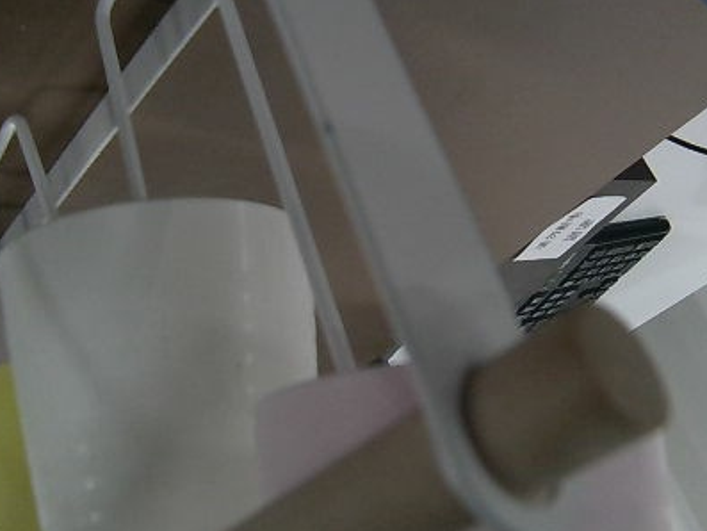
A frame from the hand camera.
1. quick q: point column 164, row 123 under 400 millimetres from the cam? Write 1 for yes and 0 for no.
1
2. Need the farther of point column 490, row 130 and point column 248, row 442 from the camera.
Point column 490, row 130
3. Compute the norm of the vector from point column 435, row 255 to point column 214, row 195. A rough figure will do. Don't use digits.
Two hundred fifty-nine millimetres
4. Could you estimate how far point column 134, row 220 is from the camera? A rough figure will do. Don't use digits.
One hundred seventy-four millimetres
